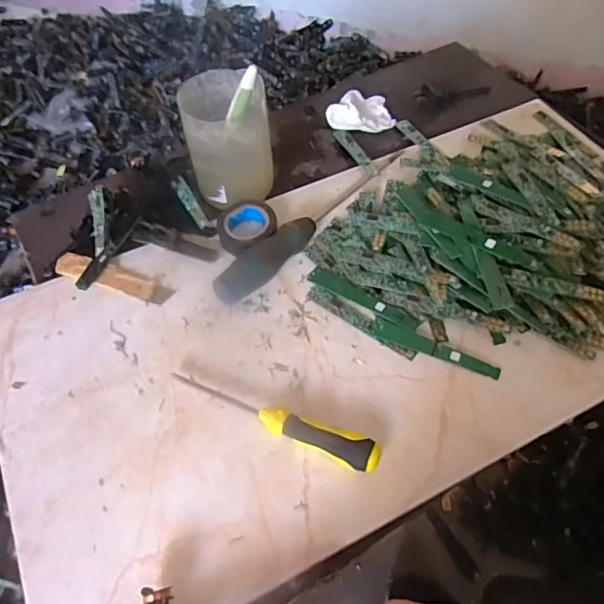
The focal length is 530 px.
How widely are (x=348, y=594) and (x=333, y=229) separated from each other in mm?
515

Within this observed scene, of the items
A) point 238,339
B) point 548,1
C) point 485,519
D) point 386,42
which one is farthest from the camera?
point 386,42

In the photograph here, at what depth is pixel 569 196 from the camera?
44.3 cm

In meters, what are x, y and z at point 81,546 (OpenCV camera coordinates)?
(-0.135, 0.149, 0.326)

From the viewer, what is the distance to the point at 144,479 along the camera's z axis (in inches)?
13.81

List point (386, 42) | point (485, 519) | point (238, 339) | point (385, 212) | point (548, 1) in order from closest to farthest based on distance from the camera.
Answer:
point (238, 339), point (385, 212), point (485, 519), point (548, 1), point (386, 42)

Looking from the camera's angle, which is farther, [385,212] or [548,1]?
[548,1]

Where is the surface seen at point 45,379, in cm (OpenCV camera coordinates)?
(-18.8, 5.7, 39.2)

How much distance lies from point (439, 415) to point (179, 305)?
0.710ft

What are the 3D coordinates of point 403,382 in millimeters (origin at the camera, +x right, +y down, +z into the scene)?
(74, 59, 391)

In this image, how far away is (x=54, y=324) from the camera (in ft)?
1.37

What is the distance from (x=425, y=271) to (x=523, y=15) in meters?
0.94

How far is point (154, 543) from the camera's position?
330mm

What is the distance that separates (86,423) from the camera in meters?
0.37

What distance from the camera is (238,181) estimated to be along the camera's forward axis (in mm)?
466

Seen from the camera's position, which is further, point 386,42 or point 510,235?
point 386,42

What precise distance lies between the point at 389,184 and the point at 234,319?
0.650 ft

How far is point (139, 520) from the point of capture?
0.34 meters

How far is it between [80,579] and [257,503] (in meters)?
0.11

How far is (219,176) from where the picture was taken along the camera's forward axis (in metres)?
0.46

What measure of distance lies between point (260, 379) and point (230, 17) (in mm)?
1153

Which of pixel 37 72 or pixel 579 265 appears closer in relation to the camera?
pixel 579 265

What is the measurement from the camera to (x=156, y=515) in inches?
13.34
